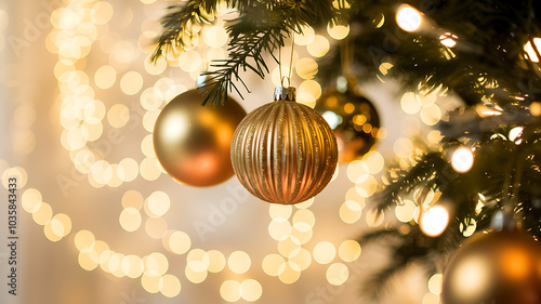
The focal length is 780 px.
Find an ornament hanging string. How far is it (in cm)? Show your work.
Pixel: (290, 63)
Edge pixels: (284, 87), (291, 31)
Span in the image = √((291 − 284)² + (87 − 31)²) = 56 px
True span ≈ 3.8 cm
Distance from the camera = focal length × true span / span in the image = 780 × 3.8 / 56 = 52.9 cm
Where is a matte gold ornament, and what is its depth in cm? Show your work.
Pixel: (284, 150)
Edge pixels: (278, 88), (289, 203)
Span in the image = √((289 − 278)² + (203 − 88)²) = 116 px
True span ≈ 7.6 cm
Distance from the camera = focal length × true span / span in the image = 780 × 7.6 / 116 = 51.1 cm
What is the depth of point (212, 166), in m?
0.57
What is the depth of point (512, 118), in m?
0.50
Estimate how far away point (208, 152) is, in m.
0.57
